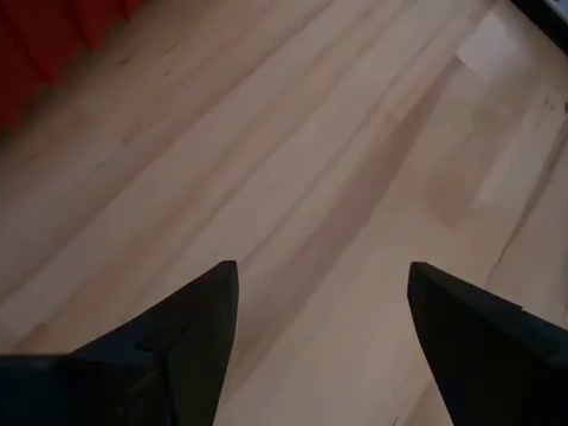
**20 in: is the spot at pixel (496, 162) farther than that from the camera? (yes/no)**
No

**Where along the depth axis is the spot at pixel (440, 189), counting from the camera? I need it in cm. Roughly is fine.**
32 cm or so.

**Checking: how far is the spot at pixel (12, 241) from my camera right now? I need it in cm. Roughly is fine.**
Roughly 24 cm from the viewpoint.

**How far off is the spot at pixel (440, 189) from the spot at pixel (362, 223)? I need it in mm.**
Roughly 82 mm.

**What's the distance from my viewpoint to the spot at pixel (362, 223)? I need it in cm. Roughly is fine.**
I'd say 30 cm.

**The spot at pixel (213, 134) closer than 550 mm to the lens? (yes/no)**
Yes

